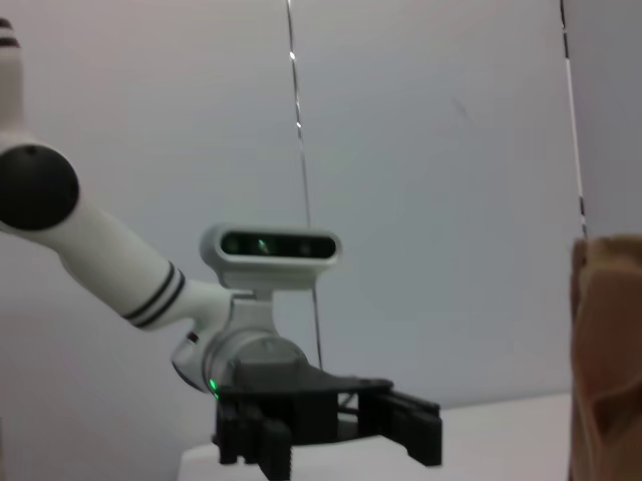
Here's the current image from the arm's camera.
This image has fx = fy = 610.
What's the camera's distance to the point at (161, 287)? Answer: Estimated at 19.6 in.
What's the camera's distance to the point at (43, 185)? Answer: Estimated at 16.9 in.
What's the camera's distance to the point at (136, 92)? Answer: Estimated at 31.9 in.
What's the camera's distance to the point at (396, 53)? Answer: Estimated at 34.2 in.
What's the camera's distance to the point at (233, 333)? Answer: Estimated at 19.6 in.
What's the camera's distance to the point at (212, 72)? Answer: Estimated at 32.6 in.
